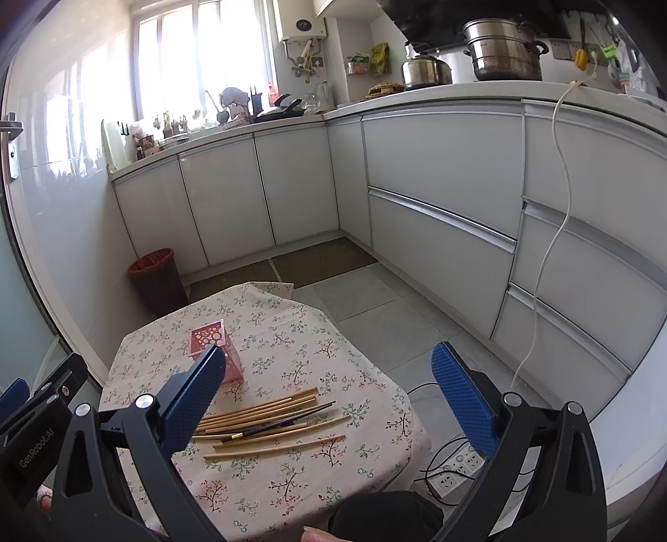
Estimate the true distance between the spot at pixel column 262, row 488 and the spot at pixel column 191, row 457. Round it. Approximately 14 cm.
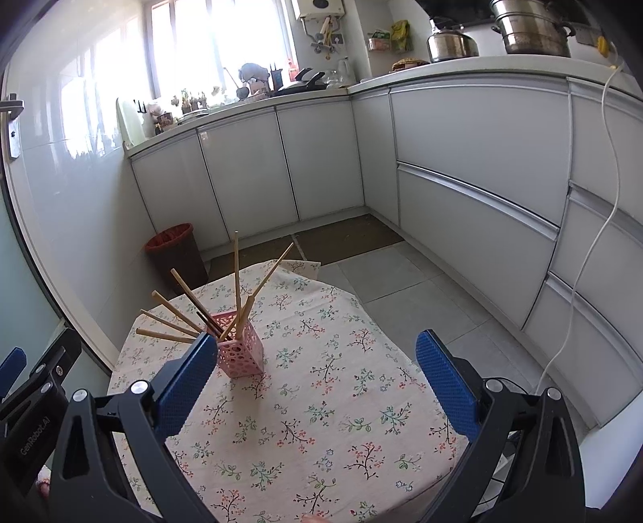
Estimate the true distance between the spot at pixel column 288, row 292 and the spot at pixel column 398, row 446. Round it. Approximately 41 cm.
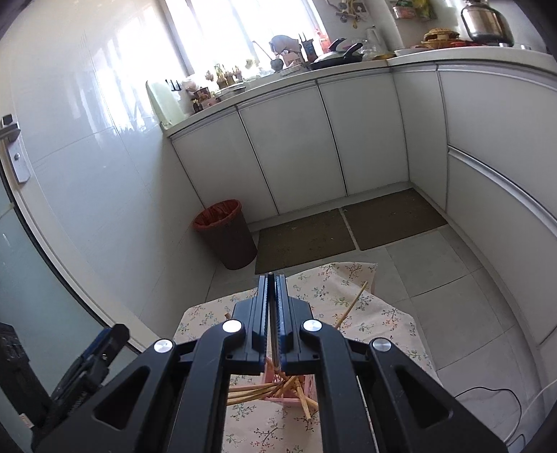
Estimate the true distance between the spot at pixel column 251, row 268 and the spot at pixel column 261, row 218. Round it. Approximately 32 cm.
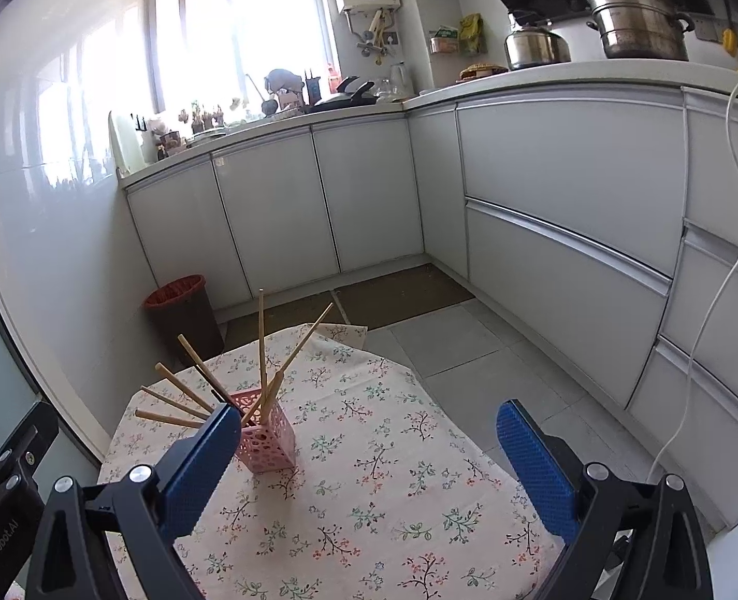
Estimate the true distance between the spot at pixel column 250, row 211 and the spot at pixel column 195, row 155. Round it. Approximately 33 cm.
